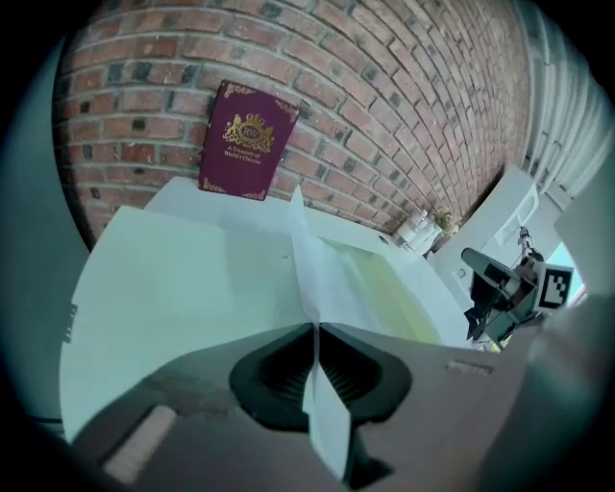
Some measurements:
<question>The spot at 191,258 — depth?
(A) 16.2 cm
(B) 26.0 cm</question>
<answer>(A)</answer>
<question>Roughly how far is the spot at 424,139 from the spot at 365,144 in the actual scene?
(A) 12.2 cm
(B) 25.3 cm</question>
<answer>(B)</answer>
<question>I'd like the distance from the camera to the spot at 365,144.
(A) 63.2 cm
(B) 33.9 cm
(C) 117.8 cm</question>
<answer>(B)</answer>
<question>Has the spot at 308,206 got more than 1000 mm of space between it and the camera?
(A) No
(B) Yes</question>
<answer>(A)</answer>
